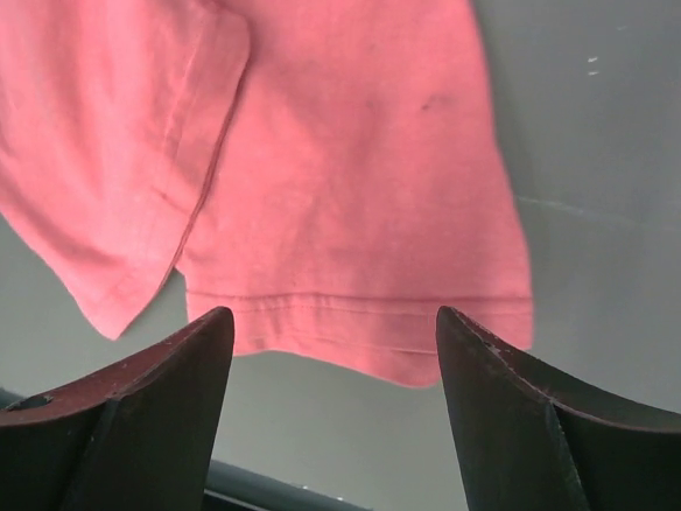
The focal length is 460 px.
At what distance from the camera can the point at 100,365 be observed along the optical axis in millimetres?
269

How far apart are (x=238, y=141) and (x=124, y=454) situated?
0.506 ft

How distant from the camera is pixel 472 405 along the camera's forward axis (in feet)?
0.36

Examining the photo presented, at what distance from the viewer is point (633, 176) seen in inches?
7.43

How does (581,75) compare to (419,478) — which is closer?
(581,75)

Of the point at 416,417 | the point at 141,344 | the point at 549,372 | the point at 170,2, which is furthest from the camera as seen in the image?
the point at 141,344

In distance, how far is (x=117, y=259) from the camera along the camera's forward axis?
0.25 metres

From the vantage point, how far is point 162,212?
22.0cm

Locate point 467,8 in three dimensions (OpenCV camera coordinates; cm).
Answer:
(5.2, -10.2, 18.7)

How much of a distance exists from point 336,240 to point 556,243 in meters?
0.10

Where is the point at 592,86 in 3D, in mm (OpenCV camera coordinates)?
(104, -70, 186)

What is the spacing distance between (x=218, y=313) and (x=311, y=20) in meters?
0.13

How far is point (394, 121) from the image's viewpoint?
0.636 ft

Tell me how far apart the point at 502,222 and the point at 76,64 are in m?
0.21

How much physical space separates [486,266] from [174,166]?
14.4 centimetres

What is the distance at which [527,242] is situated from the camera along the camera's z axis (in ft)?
0.67

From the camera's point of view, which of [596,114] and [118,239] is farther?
[118,239]

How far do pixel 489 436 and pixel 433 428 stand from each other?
5.63 inches

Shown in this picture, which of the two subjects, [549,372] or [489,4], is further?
[489,4]

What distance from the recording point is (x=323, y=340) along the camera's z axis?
205mm

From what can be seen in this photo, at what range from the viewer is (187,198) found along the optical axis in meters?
0.21

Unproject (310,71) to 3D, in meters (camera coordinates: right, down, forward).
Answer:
(-0.013, -0.079, 0.195)

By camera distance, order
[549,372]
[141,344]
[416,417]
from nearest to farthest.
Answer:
1. [549,372]
2. [416,417]
3. [141,344]
